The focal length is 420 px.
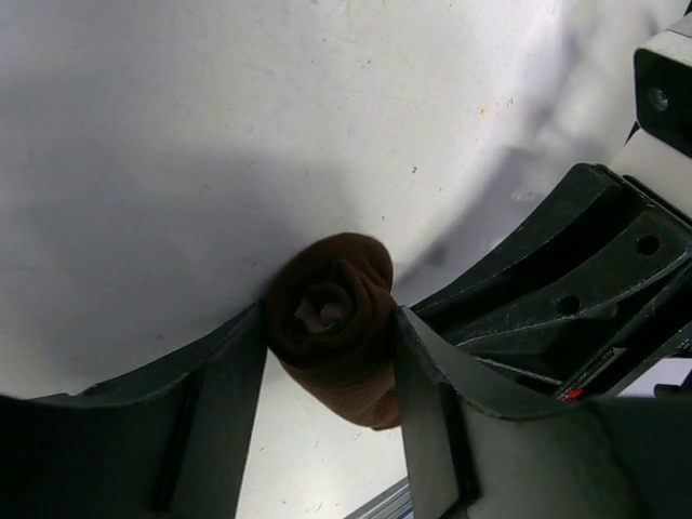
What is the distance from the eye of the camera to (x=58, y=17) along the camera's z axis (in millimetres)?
76

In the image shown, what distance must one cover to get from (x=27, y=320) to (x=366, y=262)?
10.7 centimetres

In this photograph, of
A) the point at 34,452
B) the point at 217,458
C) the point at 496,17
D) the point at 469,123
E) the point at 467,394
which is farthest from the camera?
the point at 469,123

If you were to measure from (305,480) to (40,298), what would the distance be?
0.657 ft

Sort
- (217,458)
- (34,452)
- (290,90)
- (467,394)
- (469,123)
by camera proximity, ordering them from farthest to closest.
1. (469,123)
2. (290,90)
3. (217,458)
4. (467,394)
5. (34,452)

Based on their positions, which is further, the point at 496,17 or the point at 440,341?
the point at 496,17

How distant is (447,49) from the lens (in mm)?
146

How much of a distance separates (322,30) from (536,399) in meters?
0.102

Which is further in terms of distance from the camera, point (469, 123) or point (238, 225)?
point (469, 123)

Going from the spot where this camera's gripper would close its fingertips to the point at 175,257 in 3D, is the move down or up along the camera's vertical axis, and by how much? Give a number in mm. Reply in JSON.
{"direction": "up", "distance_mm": 19}

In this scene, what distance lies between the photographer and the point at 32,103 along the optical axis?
8.0cm

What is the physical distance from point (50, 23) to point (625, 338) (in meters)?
0.206

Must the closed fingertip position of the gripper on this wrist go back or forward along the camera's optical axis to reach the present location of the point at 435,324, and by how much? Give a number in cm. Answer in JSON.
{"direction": "forward", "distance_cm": 4.3}

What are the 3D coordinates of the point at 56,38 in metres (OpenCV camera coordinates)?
(-0.053, -0.041, 0.077)

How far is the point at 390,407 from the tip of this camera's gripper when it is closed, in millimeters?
60

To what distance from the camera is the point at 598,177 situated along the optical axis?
17.2 cm

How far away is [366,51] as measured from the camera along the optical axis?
0.124 m

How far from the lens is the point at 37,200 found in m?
0.088

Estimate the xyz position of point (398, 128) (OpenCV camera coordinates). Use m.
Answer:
(0.019, -0.048, 0.150)

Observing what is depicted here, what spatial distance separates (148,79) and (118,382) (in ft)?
0.207

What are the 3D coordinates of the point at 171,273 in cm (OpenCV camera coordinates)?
(-4.9, 0.3, 11.9)

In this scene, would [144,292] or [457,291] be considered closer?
[144,292]

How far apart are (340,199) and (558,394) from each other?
0.420 ft

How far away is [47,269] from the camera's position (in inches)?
3.79

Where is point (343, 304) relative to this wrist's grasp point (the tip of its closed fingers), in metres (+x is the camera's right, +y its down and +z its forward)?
(0.006, -0.003, -0.004)

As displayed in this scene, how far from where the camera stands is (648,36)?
255mm

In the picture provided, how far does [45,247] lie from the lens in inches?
3.69
